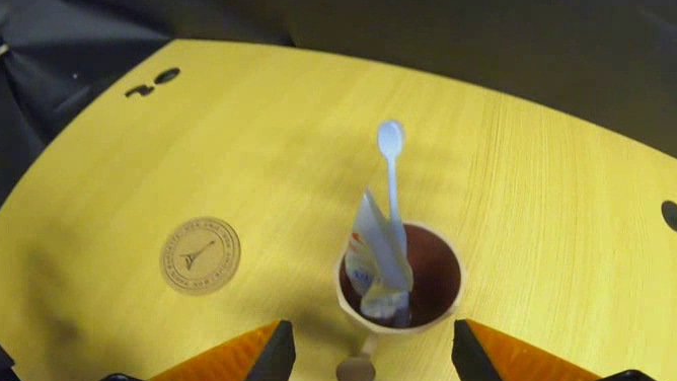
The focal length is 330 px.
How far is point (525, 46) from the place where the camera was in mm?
304

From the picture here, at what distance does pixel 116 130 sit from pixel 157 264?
307mm

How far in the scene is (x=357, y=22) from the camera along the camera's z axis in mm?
389

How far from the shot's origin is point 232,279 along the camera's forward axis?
0.28m

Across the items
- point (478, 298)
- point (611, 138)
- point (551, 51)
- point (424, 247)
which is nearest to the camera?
point (424, 247)

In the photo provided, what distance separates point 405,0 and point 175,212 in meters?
0.38

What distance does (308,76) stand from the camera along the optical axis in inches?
18.13

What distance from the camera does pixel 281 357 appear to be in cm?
12.3

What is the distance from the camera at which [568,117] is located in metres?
0.37

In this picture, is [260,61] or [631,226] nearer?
[631,226]

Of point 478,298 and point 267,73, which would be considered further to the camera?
point 267,73

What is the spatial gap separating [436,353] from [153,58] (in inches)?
30.49

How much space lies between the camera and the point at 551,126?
0.36 m

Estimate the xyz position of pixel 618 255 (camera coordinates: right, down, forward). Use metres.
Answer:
(0.291, 0.081, 0.242)

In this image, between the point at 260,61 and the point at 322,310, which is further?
the point at 260,61

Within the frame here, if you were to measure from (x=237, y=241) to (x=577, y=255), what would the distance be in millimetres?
336

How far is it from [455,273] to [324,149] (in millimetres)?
235

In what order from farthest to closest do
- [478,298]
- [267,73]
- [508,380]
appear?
1. [267,73]
2. [478,298]
3. [508,380]

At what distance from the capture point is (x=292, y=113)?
1.349 feet

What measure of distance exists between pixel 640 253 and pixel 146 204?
573 millimetres

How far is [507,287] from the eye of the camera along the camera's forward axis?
24.9 cm

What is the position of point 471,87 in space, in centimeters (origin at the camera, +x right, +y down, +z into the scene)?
(18.6, -16.6, 41.5)

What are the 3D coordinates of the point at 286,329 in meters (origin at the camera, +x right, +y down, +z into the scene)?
(-0.025, 0.072, 0.137)
